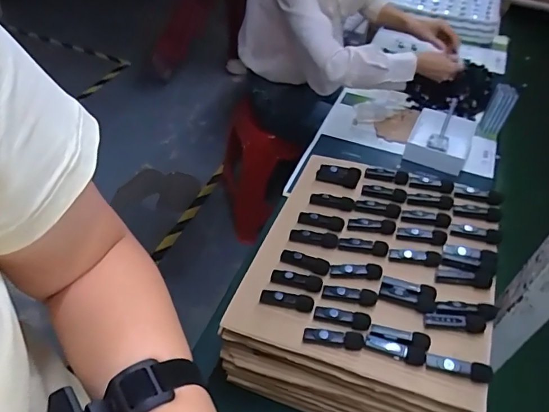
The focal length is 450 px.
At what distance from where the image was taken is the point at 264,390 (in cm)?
60.9

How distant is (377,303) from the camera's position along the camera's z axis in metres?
0.541

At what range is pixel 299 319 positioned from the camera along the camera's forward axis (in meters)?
0.533

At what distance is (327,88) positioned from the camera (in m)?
0.997

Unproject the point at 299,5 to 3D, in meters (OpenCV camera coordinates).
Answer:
(0.056, -0.450, 1.007)

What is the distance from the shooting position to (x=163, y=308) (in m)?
0.351

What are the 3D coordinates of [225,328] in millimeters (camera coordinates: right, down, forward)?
(-58, 147, 537)

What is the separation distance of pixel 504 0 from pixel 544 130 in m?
0.426

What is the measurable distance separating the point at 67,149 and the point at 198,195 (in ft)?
5.285

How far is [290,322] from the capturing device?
0.532m

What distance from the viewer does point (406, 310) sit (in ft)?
1.743

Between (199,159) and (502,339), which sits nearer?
(502,339)

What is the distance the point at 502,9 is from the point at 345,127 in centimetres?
73.4

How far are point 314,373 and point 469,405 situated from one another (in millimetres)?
169

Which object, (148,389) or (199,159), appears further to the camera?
(199,159)

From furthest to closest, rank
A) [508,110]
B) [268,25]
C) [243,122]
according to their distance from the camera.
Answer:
1. [243,122]
2. [268,25]
3. [508,110]

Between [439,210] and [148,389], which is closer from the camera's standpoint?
[148,389]

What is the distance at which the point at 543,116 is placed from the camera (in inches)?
53.22

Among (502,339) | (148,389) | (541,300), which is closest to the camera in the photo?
(148,389)

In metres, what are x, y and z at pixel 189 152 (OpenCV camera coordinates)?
(-0.405, -0.257, 2.143)

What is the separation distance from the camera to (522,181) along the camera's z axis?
4.889 feet

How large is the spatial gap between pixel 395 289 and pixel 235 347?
214mm

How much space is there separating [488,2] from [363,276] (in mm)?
1255
